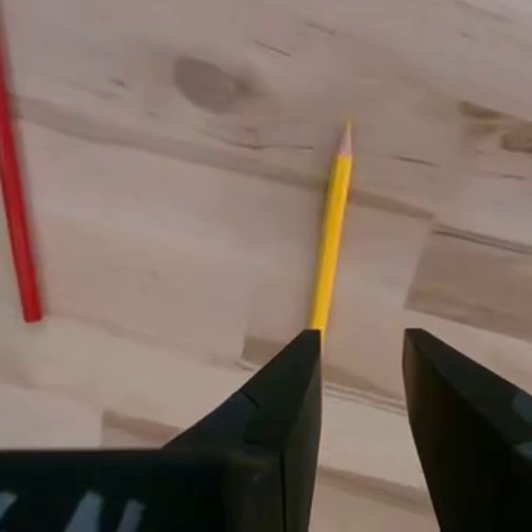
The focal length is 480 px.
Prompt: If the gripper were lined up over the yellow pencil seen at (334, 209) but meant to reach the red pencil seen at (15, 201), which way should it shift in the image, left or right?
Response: Left.

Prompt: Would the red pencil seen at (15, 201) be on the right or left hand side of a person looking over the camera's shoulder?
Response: Left.

